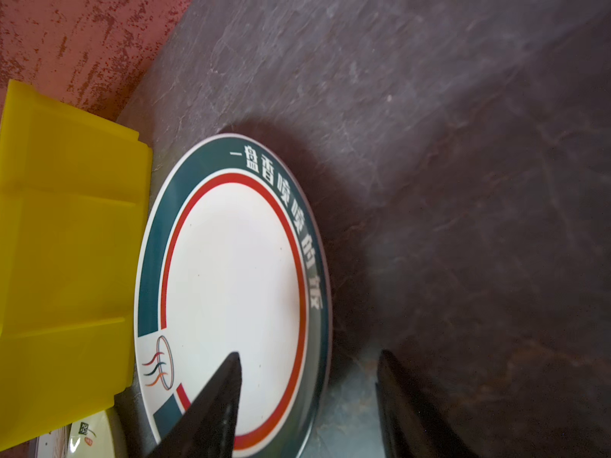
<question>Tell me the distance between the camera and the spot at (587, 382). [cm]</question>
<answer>In this image, the depth of the spot at (587, 382) is roughly 6.7 cm.</answer>
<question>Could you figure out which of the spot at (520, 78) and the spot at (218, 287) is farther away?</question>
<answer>Looking at the spot at (520, 78) and the spot at (218, 287), the one further back is the spot at (218, 287).</answer>
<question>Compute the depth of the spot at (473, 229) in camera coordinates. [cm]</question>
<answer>The camera's distance to the spot at (473, 229) comes out to 8.5 cm.</answer>
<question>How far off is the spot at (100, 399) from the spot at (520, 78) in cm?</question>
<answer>The spot at (520, 78) and the spot at (100, 399) are 32.6 cm apart.</answer>
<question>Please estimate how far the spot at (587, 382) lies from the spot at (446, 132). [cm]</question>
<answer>The Euclidean distance from the spot at (587, 382) to the spot at (446, 132) measures 7.7 cm.</answer>
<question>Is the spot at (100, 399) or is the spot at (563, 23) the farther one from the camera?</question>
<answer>As for the spot at (100, 399) and the spot at (563, 23), the farther away is the spot at (100, 399).</answer>
